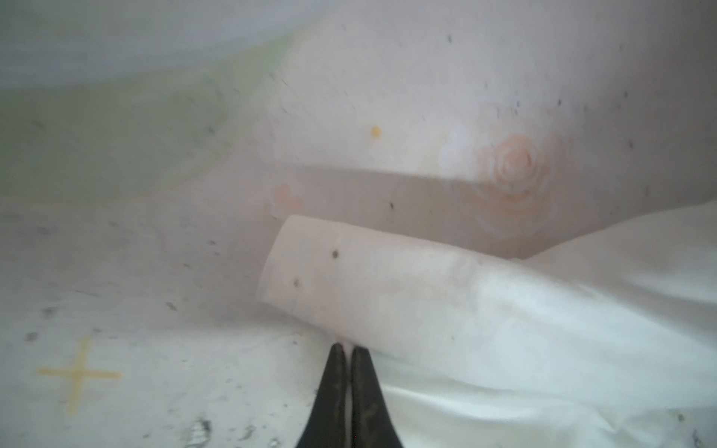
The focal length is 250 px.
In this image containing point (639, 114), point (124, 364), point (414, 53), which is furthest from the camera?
point (639, 114)

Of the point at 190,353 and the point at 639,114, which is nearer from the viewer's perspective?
the point at 190,353

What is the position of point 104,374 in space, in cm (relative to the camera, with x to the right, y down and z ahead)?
(-11.3, 6.9, 11.6)

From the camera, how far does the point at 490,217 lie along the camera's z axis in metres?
0.147

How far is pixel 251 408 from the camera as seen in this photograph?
125mm

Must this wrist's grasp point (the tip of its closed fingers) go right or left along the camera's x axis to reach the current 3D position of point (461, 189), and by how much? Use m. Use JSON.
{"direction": "right", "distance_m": 0.065}

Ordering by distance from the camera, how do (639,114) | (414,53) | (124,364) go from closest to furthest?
1. (124,364)
2. (414,53)
3. (639,114)

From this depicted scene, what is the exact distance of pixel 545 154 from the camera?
0.505 ft

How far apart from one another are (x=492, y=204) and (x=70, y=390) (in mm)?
228

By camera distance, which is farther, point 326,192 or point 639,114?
point 639,114

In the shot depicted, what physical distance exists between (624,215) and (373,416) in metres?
0.203

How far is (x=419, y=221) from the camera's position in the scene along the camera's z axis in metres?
0.140

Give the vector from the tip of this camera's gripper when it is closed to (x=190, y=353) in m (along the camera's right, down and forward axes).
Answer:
(-0.076, 0.012, 0.028)

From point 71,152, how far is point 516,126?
0.234 meters

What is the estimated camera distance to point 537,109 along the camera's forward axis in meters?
0.154

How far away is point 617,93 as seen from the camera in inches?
6.44

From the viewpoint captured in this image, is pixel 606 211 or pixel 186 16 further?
pixel 606 211

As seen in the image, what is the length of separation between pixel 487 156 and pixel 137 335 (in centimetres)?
20.2

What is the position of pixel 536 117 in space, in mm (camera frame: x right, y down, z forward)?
(115, -56, 154)

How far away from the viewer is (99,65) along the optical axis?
12.0cm

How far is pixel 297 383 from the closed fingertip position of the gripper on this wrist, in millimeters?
52

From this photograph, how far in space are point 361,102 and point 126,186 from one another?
0.122 meters

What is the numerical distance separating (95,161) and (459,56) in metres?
0.197

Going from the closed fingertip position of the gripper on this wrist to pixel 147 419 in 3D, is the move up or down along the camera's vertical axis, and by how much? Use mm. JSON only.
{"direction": "down", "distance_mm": 39}

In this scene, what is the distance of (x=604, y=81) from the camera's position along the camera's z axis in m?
0.162

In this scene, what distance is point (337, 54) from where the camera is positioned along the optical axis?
0.448ft

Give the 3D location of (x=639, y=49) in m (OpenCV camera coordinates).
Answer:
(0.194, -0.103, 0.167)
